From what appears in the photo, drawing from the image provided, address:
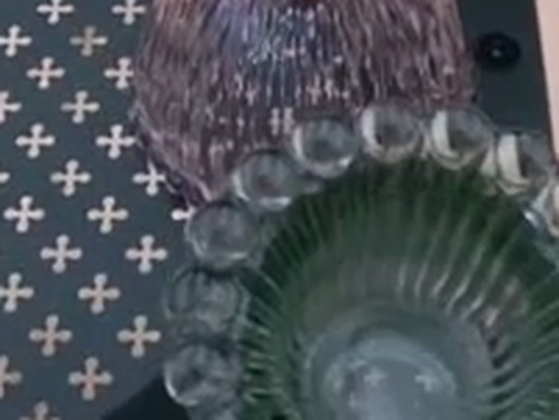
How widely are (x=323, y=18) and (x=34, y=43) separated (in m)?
0.077

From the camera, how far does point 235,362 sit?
0.067 meters

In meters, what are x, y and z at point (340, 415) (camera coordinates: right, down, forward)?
(0.005, 0.017, 0.073)

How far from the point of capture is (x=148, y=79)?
16.4 cm

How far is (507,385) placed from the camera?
0.071 meters

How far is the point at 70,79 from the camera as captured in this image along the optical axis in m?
0.184

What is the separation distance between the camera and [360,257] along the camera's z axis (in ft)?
0.237

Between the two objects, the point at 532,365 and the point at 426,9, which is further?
the point at 426,9

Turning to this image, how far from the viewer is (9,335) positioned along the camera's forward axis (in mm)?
162

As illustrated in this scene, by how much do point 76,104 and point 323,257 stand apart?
12.2 cm

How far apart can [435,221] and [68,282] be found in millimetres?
109

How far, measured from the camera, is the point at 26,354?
16.0 centimetres

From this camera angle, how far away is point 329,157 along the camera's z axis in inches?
2.62

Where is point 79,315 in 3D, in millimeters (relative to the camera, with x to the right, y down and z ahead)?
(-36, 19, 163)

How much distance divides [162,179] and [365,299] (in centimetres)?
10.5

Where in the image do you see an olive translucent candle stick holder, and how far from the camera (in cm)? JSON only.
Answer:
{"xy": [404, 335], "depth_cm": 7.4}

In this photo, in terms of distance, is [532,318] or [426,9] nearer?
[532,318]
